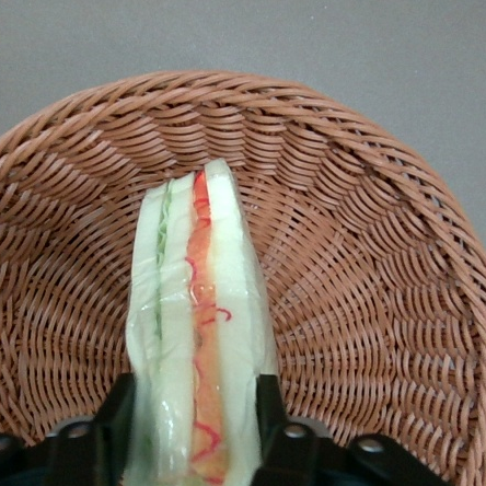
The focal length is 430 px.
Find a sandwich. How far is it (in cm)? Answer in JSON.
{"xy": [198, 354], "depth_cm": 14.8}
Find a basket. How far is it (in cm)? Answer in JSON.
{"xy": [393, 321], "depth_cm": 23.8}
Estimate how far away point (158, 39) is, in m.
0.230
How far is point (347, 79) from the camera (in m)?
0.234
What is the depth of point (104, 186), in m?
0.223
